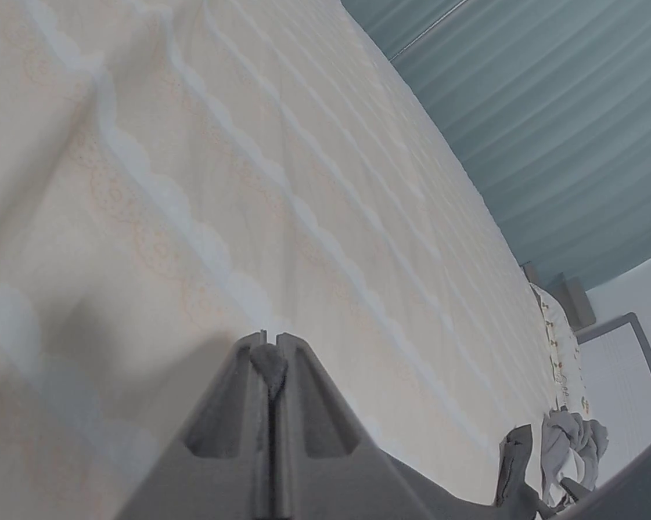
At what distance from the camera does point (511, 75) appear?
103.2 cm.
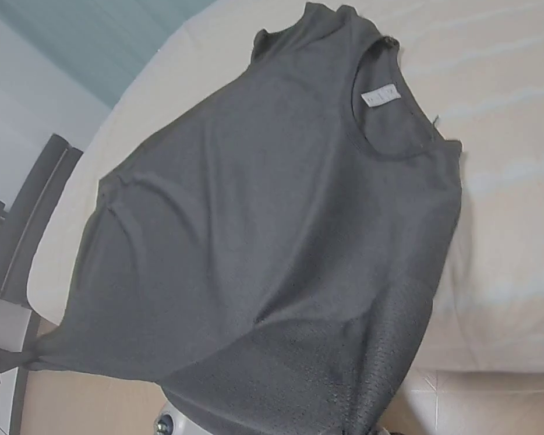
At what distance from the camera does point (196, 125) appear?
47.4 cm.
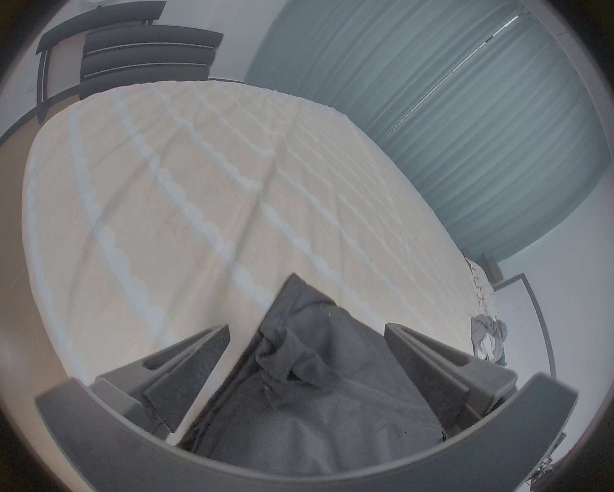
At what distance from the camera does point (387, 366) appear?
16.8 cm.
